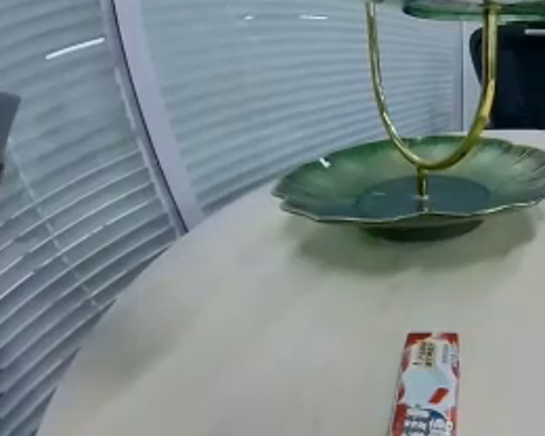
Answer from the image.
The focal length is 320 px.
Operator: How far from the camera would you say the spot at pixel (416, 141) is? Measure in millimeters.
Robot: 354 mm from the camera.
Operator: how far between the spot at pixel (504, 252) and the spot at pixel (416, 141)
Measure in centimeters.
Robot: About 21 cm, straight-line.
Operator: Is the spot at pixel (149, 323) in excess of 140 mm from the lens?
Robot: yes
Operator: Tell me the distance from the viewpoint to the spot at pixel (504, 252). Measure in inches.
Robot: That's 7 in.
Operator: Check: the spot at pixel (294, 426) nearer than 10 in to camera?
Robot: yes
